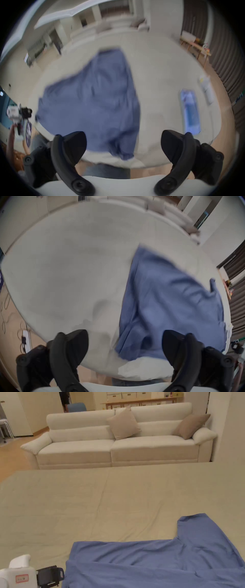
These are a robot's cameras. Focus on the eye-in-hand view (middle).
Depth comparison between point (109, 238) and point (127, 228): which is farther? Tell me briefly.
Point (127, 228) is deeper.
How much is the distance from point (130, 243) to point (123, 239)? A rough figure will do. Tell me briefly.
Estimated: 4 cm.
Checking: how far is point (126, 242) from my camera right now? A rough figure will do. Tell me briefly.
It's 33 cm away.
Estimate the distance between the camera and point (123, 239). A rough figure will do. Tell me briefly.
It's roughly 34 cm from the lens.
What's the depth to point (98, 235)? A rough figure will do. Tell me briefly.
Looks like 32 cm.
Report the depth value at point (108, 240). A rough figure will do. Tell me briefly.
Approximately 31 cm.
Depth of point (130, 243) from the viewer? A rough figure will do. Tell me briefly.
Maybe 34 cm.
Distance, point (127, 228) to point (109, 238)? A rough figure will do. Tell me briefly.
Estimated: 21 cm.
